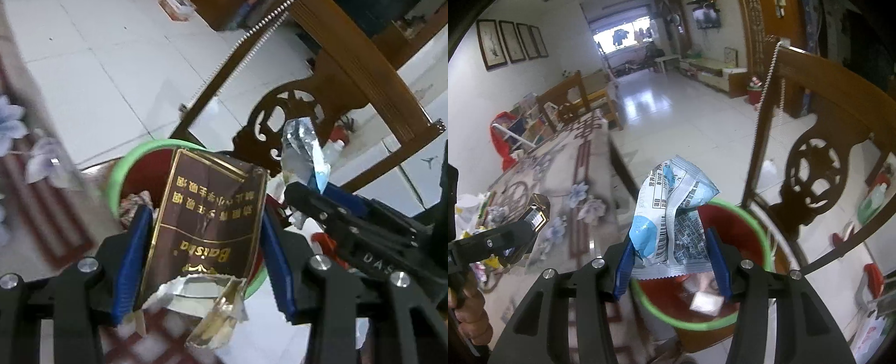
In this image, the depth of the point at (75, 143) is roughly 38.9in.
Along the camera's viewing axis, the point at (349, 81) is 18.3in out.
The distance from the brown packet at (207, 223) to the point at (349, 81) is 18.5in.
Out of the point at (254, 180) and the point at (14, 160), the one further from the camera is the point at (14, 160).
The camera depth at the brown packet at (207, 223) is 4.7in.
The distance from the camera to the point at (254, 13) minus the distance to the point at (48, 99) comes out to 46.7in.
